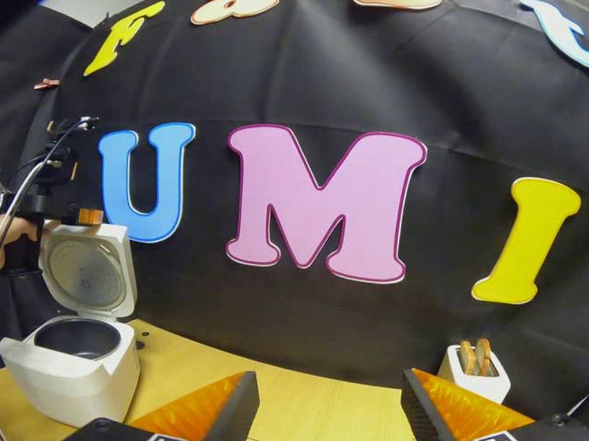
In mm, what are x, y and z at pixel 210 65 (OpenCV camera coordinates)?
(-190, -391, 525)

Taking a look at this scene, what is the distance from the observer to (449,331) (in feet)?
1.665

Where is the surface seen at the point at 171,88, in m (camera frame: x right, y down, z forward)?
(-0.286, -0.349, 0.550)

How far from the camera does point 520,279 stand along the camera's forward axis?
0.431 m

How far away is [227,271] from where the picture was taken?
605mm

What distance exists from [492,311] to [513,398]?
1.021 ft

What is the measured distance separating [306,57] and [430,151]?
313 mm

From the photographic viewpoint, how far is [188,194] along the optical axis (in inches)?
22.79

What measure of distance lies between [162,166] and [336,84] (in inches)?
15.92

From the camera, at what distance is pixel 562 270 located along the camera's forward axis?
0.388 metres

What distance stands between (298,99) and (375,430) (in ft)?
2.481

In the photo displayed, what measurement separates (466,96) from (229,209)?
518 mm

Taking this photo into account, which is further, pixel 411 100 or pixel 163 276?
pixel 163 276

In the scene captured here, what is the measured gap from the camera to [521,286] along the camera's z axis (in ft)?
1.421

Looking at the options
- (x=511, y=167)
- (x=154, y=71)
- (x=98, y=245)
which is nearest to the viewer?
(x=511, y=167)

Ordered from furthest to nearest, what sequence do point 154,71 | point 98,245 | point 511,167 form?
point 154,71, point 98,245, point 511,167

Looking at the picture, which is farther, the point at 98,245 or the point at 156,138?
the point at 156,138

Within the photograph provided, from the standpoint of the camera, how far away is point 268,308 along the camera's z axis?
610 mm

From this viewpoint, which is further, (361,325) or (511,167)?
(361,325)

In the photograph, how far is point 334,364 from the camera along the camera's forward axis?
2.001 feet

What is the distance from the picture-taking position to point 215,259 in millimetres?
604

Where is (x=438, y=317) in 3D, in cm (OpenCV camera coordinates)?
(29.7, 22.3, 50.6)

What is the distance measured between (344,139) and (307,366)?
0.603 metres
